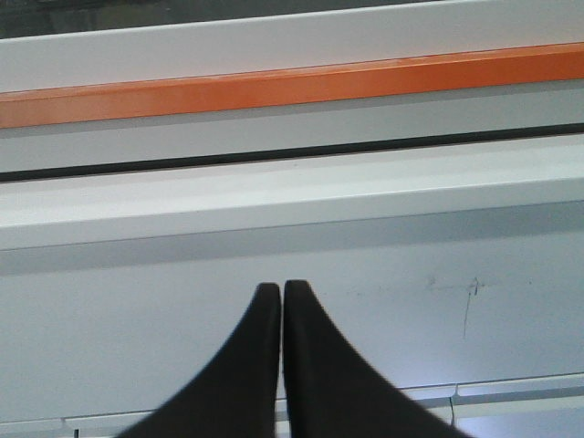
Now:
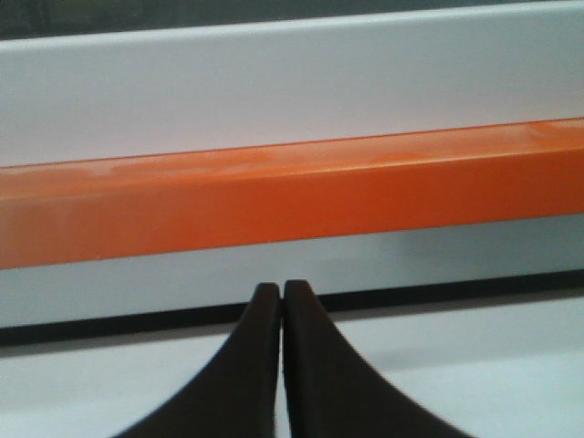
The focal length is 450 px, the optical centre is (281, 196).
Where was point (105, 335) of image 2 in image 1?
[220, 160]
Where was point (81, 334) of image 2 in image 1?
[209, 160]
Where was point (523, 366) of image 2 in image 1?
[415, 167]
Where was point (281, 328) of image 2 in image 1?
on the gripper
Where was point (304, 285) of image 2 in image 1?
on the gripper
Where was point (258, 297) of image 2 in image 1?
on the gripper
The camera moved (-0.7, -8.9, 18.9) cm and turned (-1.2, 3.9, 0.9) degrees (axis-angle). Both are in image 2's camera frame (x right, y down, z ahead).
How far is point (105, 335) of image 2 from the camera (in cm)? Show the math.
Same point in image 1: (220, 160)
Lens distortion: small
Corrected for the turn = (220, 160) rotated by (1.2, -3.9, -0.9) degrees = (188, 151)
Parallax in y = 151 - 335 = -184 px
Pixels from centre = 151 - 196 = -45 px
Depth = (focal length * move down - pixels from centre * move ahead) / parallax = (450 * (-8.9) - (-45) * 18.9) / (-184) = (-4005 - (-850.5)) / (-184) = -3154.5 / (-184) = 17.1 cm
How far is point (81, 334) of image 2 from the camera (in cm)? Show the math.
Same point in image 1: (209, 160)
Lens distortion: small
Corrected for the turn = (209, 160) rotated by (1.2, -3.9, -0.9) degrees = (176, 151)
Parallax in y = 151 - 334 = -183 px
Pixels from centre = 151 - 196 = -45 px
Depth = (focal length * move down - pixels from centre * move ahead) / parallax = (450 * (-8.9) - (-45) * 18.9) / (-183) = (-4005 - (-850.5)) / (-183) = -3154.5 / (-183) = 17.2 cm
